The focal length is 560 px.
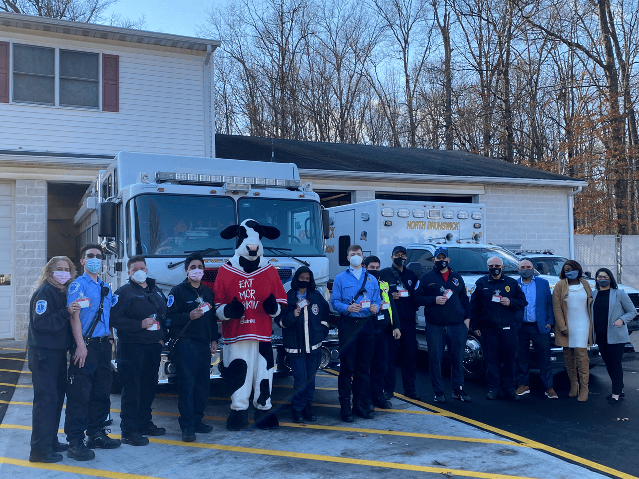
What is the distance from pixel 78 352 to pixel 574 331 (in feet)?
19.3

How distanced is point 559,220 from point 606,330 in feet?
37.2

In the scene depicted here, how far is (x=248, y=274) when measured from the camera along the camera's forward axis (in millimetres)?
6027

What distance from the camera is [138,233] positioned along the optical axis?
21.2ft

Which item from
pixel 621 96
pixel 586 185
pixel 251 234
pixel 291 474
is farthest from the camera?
pixel 621 96

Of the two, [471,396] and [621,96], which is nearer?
[471,396]

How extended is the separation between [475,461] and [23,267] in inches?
419

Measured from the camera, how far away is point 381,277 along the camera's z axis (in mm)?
7105

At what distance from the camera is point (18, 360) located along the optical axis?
10406mm

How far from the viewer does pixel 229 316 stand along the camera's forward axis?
5.75 m

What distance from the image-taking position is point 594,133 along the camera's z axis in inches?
1057

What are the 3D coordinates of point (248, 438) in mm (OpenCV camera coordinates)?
(-732, 2046, 5797)

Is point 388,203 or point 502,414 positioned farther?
point 388,203

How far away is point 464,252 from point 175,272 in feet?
17.6

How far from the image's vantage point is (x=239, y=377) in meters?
6.00

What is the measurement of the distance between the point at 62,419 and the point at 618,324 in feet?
22.4

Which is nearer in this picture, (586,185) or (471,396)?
(471,396)

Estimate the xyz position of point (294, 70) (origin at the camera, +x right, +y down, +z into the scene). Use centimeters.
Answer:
(-133, -910, 3027)

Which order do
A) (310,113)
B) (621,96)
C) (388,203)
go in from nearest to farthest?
(388,203) → (621,96) → (310,113)

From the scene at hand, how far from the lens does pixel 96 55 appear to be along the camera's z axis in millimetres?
13445

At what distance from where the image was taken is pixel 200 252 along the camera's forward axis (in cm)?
656

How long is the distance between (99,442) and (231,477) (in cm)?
155

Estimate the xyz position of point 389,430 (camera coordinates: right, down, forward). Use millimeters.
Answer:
(746, 2045, 6035)
